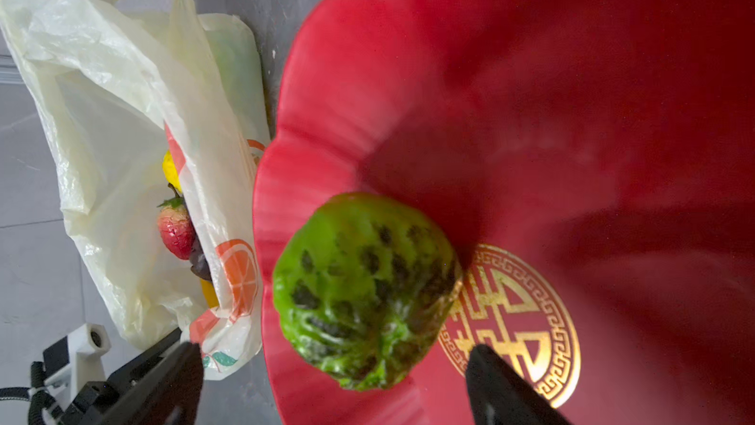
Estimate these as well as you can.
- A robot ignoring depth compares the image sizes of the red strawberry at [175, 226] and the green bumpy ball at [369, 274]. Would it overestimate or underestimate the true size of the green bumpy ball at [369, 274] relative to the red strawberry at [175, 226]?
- Overestimate
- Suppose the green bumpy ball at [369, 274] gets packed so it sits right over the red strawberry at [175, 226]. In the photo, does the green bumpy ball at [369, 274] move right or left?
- Left
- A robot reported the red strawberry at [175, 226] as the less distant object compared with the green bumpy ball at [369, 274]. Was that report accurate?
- No
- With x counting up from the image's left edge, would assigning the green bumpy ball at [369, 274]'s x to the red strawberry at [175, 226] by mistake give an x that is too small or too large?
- Too large
